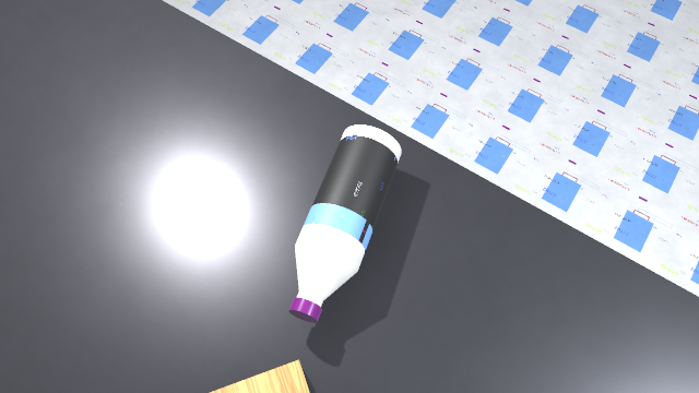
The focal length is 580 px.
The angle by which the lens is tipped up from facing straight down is 27°.
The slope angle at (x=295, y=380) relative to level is 0°.
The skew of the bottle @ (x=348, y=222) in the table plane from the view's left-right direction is 70°.
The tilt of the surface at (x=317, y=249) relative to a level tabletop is 29°.
